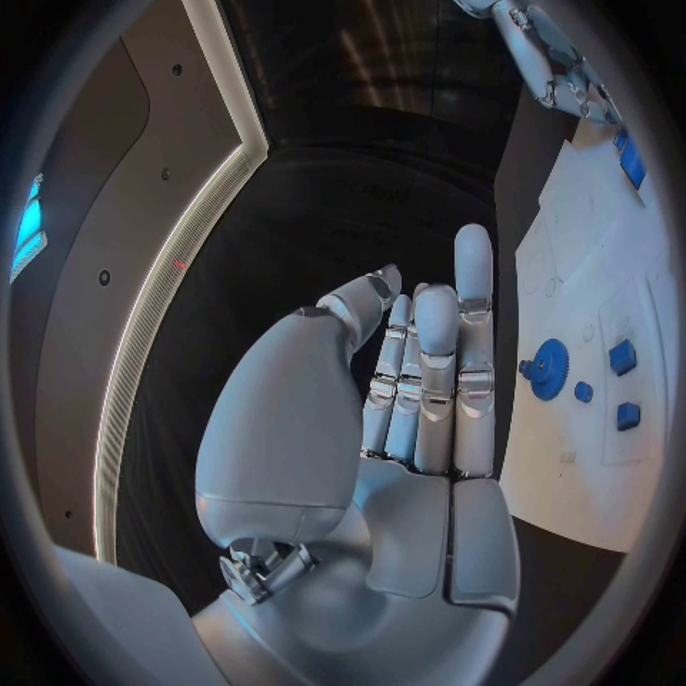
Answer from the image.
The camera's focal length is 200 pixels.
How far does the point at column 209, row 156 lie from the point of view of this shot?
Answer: 129.6 cm
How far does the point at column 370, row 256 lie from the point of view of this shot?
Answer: 79.1 cm
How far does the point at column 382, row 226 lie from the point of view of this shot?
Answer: 82.8 cm
